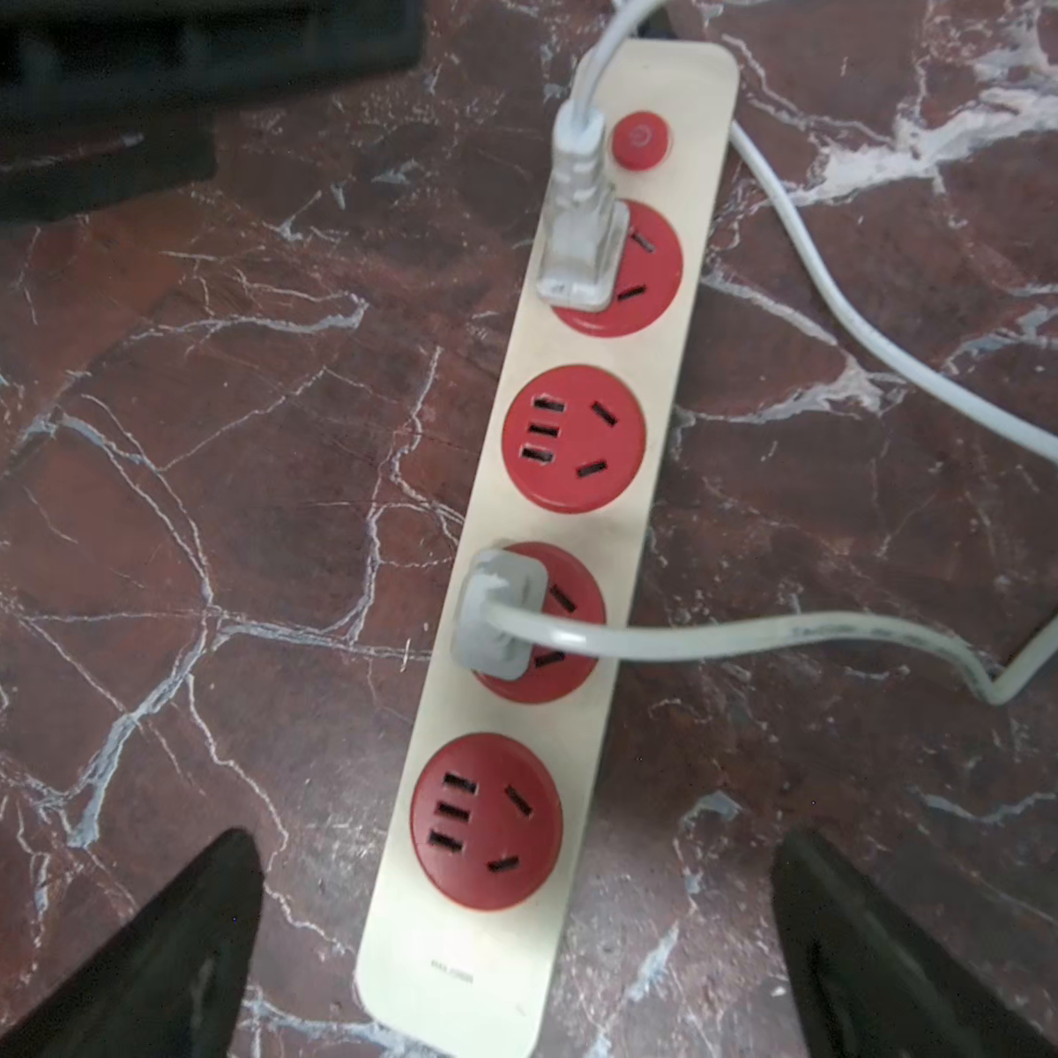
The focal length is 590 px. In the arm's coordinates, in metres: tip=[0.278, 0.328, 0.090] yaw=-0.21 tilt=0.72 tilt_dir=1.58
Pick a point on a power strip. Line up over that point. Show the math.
Power strip: at (565, 523)
Where the gripper would land: (554, 805)
Error right in the image ≈ 0.003 m
Error up in the image ≈ 0.062 m
Image right, in the arm's axes = (cos(yaw), sin(yaw)) = (cos(-0.21), sin(-0.21)) = (0.978, -0.208)
Image up, in the arm's axes = (-sin(yaw), cos(yaw)) = (0.208, 0.978)
Move = error right · image right + error up · image up = 0.003 · (0.978, -0.208) + 0.062 · (0.208, 0.978) = (0.016, 0.060) m
New position = tip + move = (0.278, 0.328) + (0.016, 0.060) = (0.294, 0.388) m
Length of the move = √(0.016² + 0.060²) = 0.062 m
Lined up before moving (within 0.02 m)? 0.062 ≥ 0.02, so no
